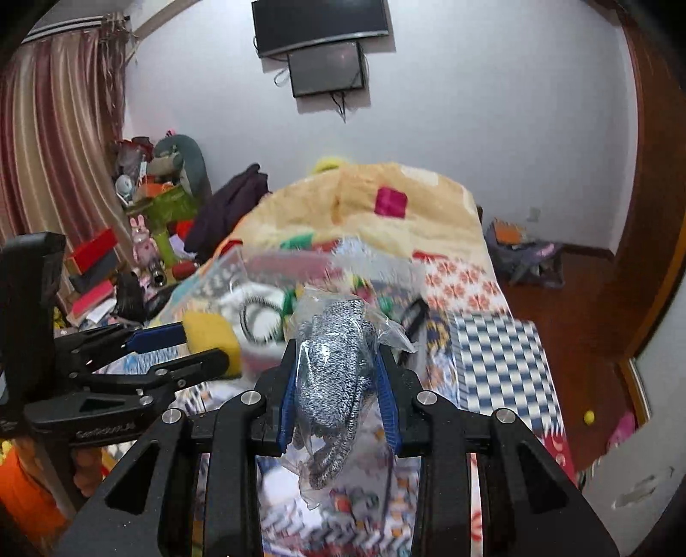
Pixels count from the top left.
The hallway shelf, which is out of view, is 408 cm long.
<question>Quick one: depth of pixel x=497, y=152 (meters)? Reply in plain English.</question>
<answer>Its depth is about 1.136 m.</answer>
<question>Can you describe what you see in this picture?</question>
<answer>A black gripper with blue pads holds a plastic-wrapped grey item in front of a clear bin, while another black gripper on the left is near something yellow, in a cluttered room with a screen on the wall.</answer>
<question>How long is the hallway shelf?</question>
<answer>The hallway shelf is 408 cm long.</answer>
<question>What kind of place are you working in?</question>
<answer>You could call it a cluttered bedroom, with a bed covered in patterned fabrics.</answer>
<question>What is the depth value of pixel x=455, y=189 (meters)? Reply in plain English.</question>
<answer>About 0.689 m.</answer>
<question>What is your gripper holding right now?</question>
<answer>A grey item in clear plastic</answer>
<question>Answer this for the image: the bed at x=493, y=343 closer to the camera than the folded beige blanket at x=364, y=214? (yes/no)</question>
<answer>yes</answer>
